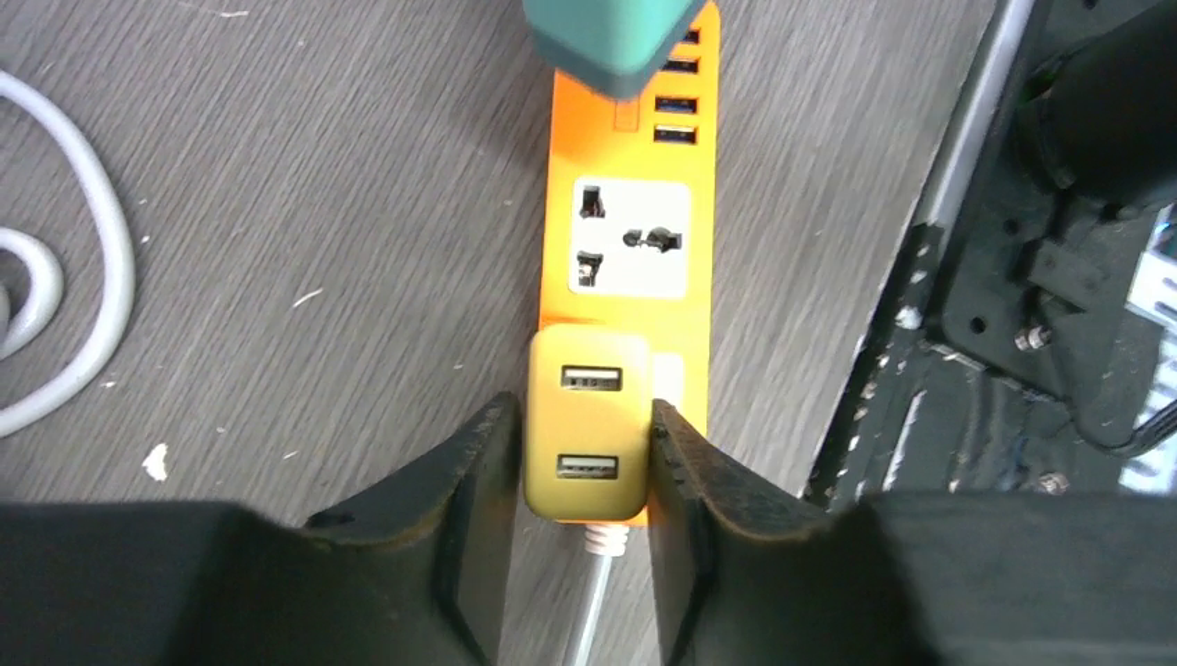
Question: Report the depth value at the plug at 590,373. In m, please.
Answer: 0.12 metres

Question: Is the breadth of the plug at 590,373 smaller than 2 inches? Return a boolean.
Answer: true

